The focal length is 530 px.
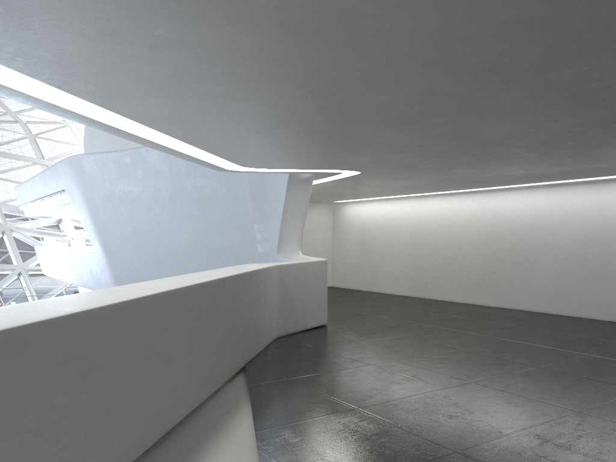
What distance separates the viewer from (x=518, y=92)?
19.7 ft

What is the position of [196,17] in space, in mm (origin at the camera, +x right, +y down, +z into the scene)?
(-774, -1484, 3701)

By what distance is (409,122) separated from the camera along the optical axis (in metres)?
7.37

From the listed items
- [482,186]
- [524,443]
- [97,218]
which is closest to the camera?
[524,443]

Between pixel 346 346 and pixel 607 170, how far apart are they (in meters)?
7.43

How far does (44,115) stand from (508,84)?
4806 cm

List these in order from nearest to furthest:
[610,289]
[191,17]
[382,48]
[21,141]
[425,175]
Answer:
[191,17]
[382,48]
[425,175]
[610,289]
[21,141]

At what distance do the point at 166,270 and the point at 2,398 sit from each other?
16.5 meters

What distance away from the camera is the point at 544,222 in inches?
636

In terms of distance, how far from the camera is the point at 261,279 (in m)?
10.8

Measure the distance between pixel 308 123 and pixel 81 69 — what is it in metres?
3.15

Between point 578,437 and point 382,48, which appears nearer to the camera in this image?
point 382,48

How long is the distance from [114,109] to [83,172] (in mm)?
17703

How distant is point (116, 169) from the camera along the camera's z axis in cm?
2127

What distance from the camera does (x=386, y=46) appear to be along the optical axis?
171 inches

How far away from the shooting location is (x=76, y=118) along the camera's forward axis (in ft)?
21.5

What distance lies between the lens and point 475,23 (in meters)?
3.96

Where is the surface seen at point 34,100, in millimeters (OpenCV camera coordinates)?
(-2916, -1389, 5690)

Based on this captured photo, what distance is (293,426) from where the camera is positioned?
6.49 meters

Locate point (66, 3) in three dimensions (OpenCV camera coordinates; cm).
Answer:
(-156, -147, 344)

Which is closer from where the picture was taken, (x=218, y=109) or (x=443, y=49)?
(x=443, y=49)

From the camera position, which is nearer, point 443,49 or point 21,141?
point 443,49

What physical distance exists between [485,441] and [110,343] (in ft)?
13.8
